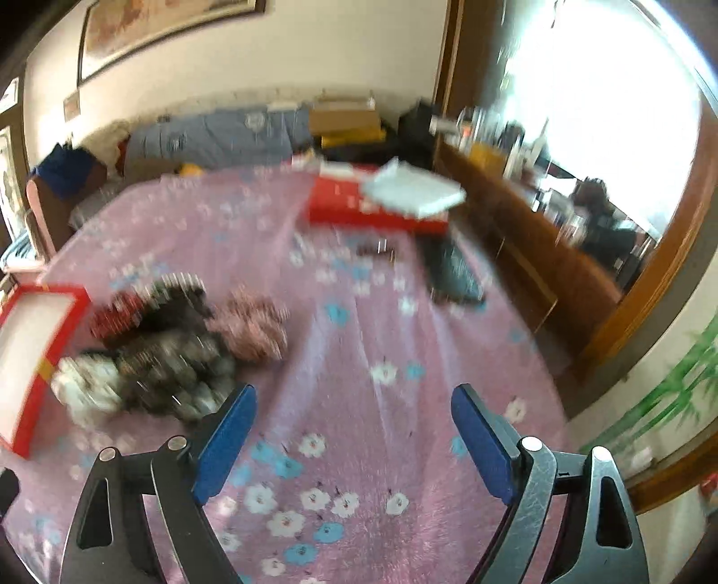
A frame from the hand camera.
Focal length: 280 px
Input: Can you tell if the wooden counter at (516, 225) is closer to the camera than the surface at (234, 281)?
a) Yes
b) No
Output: b
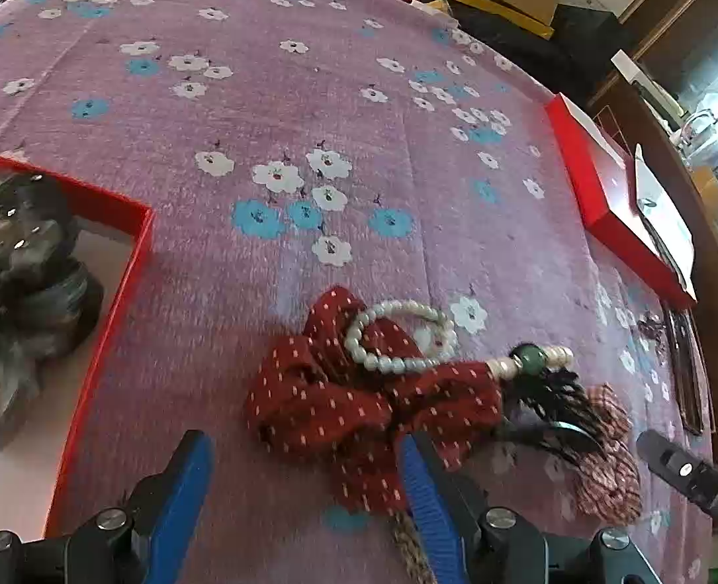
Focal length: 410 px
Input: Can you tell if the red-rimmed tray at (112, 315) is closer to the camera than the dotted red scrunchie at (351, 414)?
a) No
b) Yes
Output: b
